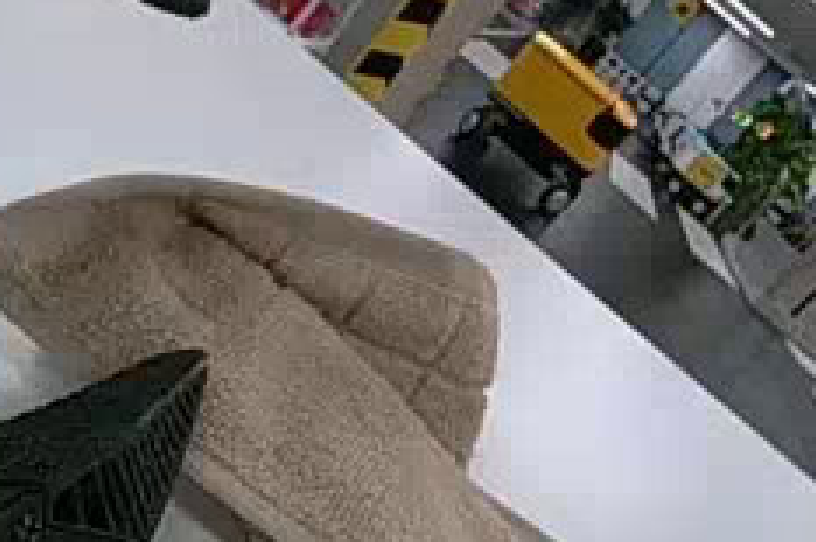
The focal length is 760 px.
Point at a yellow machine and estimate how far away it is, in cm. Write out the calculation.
Location: (555, 113)
Edge pixels: (498, 80), (597, 169)
Apparent size = √((597 - 498)² + (169 - 80)²) = 133 px
True size ≈ 70.7 cm
Depth = focal length · true size / apparent size = 760 · 70.7 / 133 = 404.0 cm
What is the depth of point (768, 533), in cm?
46.3
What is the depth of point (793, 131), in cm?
843.1
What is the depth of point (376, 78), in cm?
207.1
